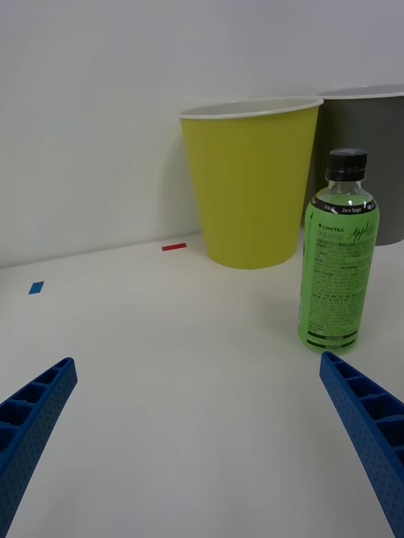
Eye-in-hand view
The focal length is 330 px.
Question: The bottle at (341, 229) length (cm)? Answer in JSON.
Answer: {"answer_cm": 19.7}

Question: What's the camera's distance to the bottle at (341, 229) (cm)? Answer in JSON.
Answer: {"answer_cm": 27.8}

